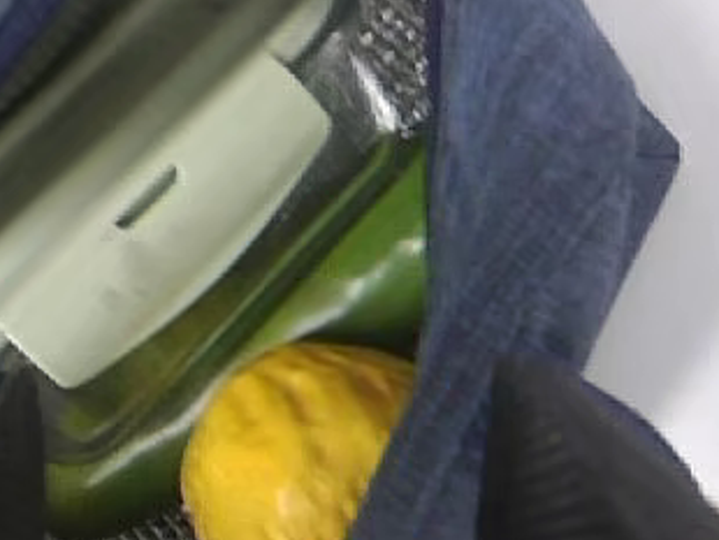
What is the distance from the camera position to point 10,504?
0.340ft

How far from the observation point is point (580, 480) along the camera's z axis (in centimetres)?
9.5

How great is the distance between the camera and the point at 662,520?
89mm

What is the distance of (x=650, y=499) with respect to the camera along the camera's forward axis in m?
0.092

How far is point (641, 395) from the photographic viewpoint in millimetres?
312

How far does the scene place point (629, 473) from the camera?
96 mm

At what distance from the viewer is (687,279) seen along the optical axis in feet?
1.030

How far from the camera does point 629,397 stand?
314mm

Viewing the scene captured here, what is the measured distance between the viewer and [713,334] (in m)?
0.310
